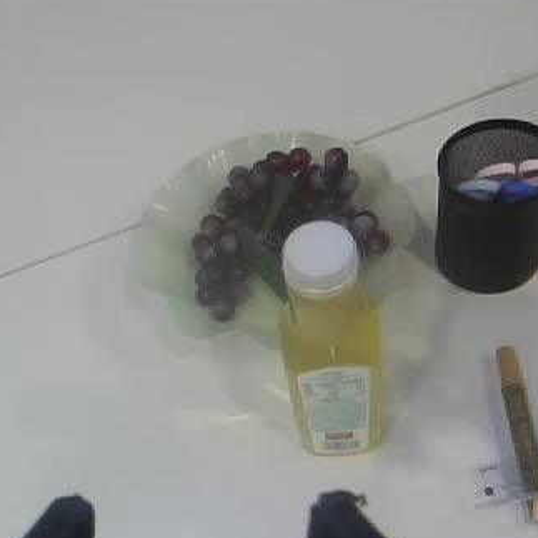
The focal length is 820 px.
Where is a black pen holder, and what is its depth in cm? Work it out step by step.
Location: (498, 214)
Opposite edges: (497, 292), (501, 119)
Span in the image = sqrt((501 - 497)**2 + (292 - 119)**2) = 173 px
True span ~ 12.7 cm
Distance = focal length * true span / span in the image = 820 * 12.7 / 173 = 60.2 cm
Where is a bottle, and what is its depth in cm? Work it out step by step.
Location: (330, 347)
Opposite edges: (280, 341), (383, 334)
Span in the image = sqrt((383 - 280)**2 + (341 - 334)**2) = 103 px
True span ~ 6.0 cm
Distance = focal length * true span / span in the image = 820 * 6.0 / 103 = 47.8 cm
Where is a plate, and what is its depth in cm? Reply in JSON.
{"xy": [167, 255], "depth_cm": 67.6}
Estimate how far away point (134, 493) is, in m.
0.604
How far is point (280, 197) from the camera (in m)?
0.647
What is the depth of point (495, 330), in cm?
61.3
